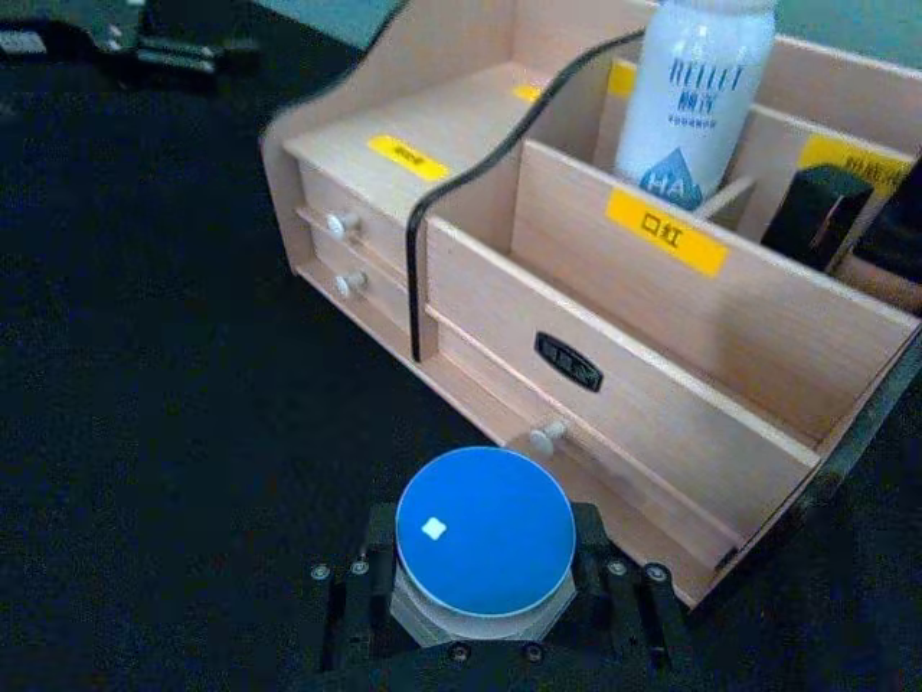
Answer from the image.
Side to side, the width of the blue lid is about 0.047 m.
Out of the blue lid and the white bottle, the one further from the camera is the white bottle.
